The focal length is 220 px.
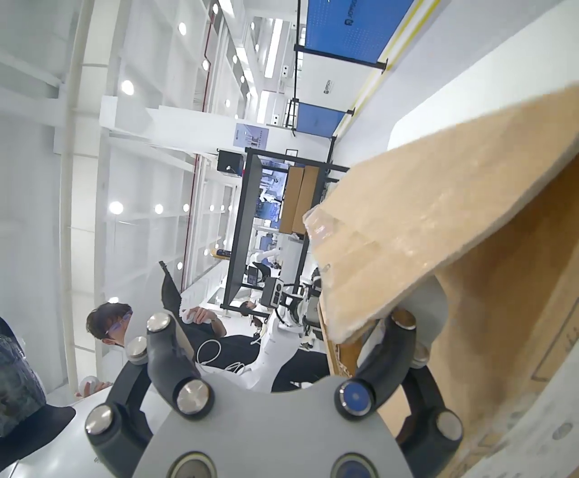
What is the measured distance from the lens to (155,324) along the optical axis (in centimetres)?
7.6

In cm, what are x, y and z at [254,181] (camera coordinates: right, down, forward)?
(-14.9, -26.2, 105.9)

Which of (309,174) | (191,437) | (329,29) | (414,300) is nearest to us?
(191,437)

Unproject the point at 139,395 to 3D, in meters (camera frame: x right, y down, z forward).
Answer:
(-0.051, 0.055, 0.074)

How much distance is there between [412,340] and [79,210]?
4761mm

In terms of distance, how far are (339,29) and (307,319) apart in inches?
113.03

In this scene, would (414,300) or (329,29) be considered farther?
(329,29)

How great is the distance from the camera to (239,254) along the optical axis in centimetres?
104.2

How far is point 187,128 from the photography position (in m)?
3.925

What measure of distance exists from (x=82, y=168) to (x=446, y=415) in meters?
4.843

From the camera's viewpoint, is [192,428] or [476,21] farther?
[476,21]

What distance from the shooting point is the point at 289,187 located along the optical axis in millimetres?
970

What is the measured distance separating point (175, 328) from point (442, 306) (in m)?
0.096

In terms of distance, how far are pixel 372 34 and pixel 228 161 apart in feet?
8.884

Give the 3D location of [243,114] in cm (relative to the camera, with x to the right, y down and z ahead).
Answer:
(-120.1, -347.3, 616.0)

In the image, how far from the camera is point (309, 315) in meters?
0.468

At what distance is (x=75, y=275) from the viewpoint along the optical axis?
3.447 m

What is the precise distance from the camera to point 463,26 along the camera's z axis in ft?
4.008

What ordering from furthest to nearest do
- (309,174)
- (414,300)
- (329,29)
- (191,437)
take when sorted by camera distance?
(329,29), (309,174), (414,300), (191,437)

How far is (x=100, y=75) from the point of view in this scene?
3301mm

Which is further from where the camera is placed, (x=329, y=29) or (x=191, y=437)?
(x=329, y=29)

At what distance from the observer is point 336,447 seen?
0.055 meters
